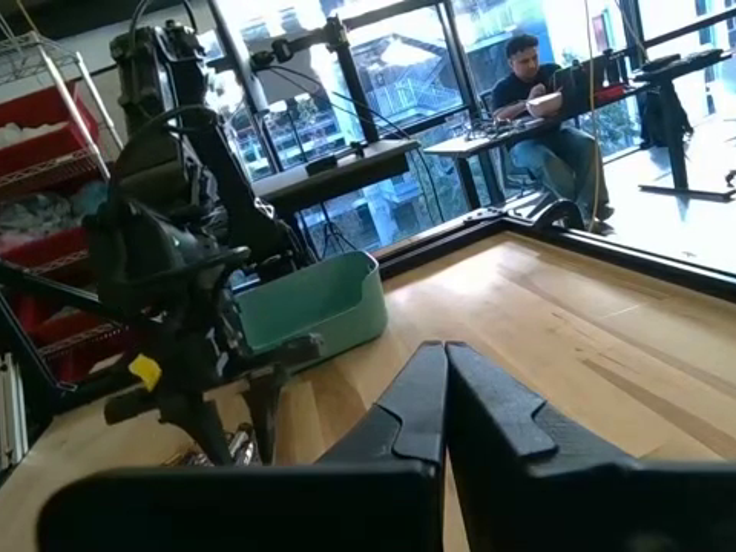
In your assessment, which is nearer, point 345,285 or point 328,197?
point 345,285

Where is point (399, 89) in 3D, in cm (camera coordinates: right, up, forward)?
(22.7, 130.5, 348.0)

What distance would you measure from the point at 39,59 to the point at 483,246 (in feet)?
8.448

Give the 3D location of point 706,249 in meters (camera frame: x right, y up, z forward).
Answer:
(1.646, 0.131, 2.298)

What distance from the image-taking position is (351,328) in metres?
0.544

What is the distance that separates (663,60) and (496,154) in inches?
39.59

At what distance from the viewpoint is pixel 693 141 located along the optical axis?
345.2cm

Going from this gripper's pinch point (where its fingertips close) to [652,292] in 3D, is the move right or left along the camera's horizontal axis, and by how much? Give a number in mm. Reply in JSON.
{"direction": "right", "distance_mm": 256}

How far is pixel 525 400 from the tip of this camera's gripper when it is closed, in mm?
35

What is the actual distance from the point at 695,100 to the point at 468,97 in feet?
5.673

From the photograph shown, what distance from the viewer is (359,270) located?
64.9 cm

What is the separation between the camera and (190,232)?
40.2 cm

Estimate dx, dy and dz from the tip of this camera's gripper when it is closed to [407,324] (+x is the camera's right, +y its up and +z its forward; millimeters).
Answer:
(30, -39, 484)

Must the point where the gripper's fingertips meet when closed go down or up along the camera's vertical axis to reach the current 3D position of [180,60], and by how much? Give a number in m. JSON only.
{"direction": "up", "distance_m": 0.258}

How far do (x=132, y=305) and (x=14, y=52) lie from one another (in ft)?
8.853

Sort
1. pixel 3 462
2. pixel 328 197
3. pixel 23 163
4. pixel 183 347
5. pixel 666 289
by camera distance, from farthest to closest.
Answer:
1. pixel 23 163
2. pixel 328 197
3. pixel 3 462
4. pixel 666 289
5. pixel 183 347

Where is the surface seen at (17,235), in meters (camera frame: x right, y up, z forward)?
(-1.466, 0.170, 2.179)

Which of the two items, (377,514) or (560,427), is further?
(560,427)

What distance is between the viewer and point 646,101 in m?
3.305

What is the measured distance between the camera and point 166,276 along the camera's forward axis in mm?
340

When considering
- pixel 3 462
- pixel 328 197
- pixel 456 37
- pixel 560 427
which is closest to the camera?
pixel 560 427

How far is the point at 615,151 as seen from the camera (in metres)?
3.428

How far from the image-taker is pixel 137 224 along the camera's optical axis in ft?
1.141

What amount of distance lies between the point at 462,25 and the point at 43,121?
2610mm

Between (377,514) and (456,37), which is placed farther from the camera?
(456,37)

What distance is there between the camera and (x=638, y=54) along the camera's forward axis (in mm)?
3311

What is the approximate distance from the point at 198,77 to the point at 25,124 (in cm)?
207.4
